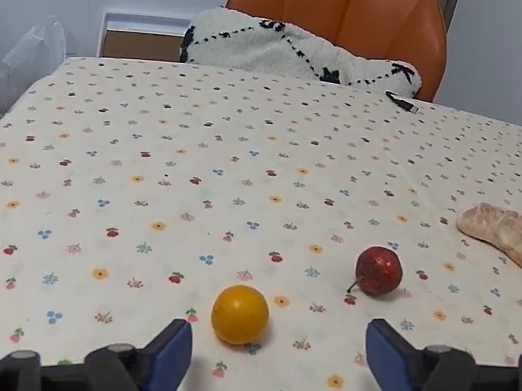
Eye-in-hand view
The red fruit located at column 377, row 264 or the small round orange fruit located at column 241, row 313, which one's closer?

The small round orange fruit.

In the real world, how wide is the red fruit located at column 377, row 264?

2.5 cm.

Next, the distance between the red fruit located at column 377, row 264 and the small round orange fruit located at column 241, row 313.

8.1 cm.

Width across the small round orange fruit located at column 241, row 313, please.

2.4 cm.

